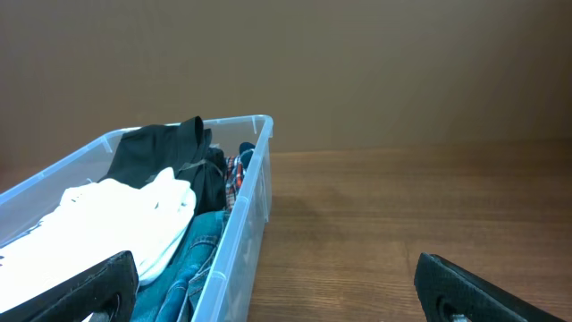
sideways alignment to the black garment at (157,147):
Left 18.3 cm.
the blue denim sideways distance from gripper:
Left 8.7 cm.
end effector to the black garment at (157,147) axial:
31.3 cm.
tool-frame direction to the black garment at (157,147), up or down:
Down.
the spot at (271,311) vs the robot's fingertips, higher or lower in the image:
Lower.
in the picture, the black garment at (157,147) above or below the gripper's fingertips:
Above.
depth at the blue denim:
20.5 cm.
